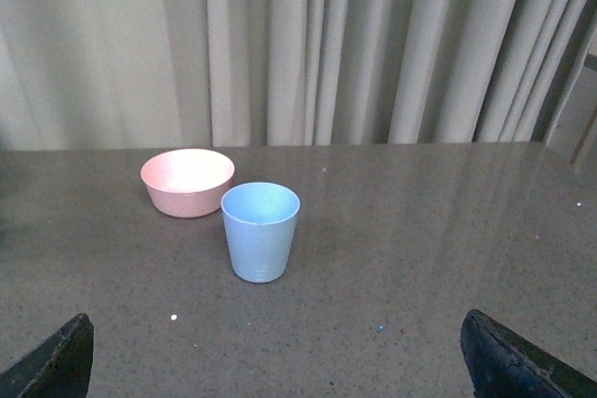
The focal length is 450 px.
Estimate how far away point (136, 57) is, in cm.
64.6
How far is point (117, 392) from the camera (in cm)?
34.8
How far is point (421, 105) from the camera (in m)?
0.703
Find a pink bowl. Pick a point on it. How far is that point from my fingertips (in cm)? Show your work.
Where the fingertips would meet: pixel (273, 324), depth ≈ 10.0 cm
Pink bowl: pixel (187, 182), depth ≈ 62.0 cm
Forward = object depth - fingertip depth = 62.0 - 10.0 = 52.0 cm
Right of the fingertips ≈ -7.9 cm
Down from the fingertips ≈ -8.1 cm
Distance = sqrt(forward^2 + right^2 + down^2) = sqrt(52.0^2 + (-7.9)^2 + (-8.1)^2) = 53.2 cm
